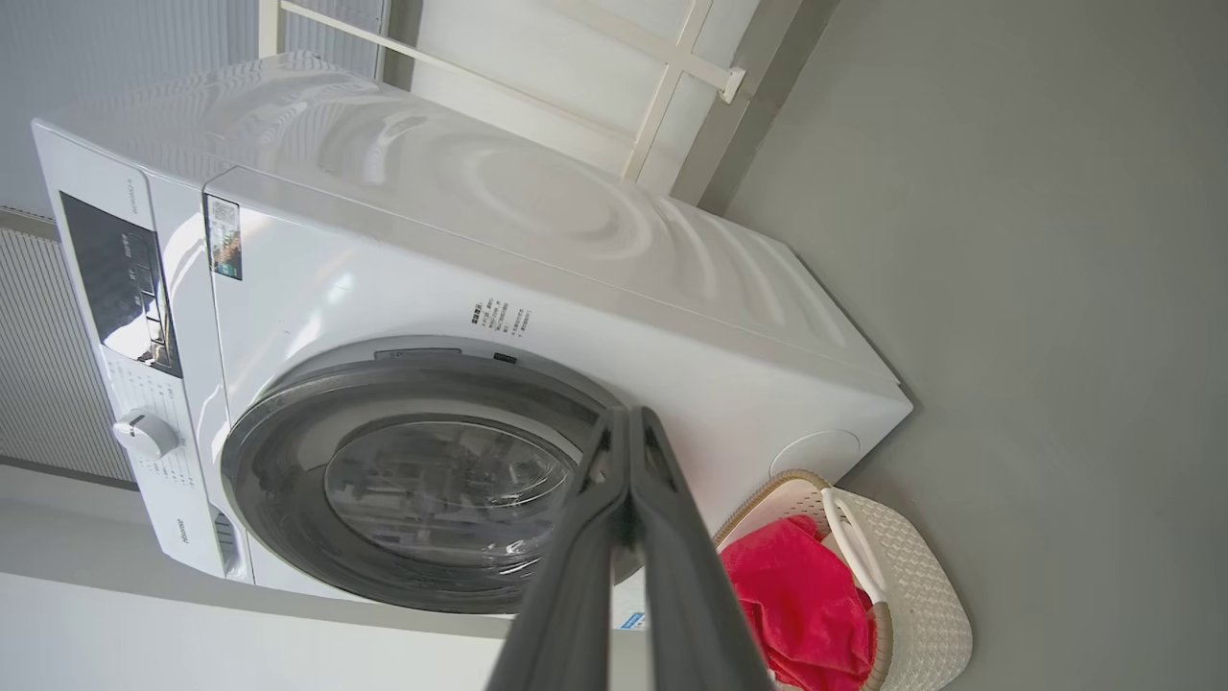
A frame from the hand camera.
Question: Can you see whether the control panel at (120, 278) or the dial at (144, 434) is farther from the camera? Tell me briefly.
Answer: The dial is farther.

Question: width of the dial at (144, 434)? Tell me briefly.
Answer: Roughly 58 mm.

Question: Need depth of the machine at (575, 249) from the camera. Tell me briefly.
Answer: Its depth is about 502 mm.

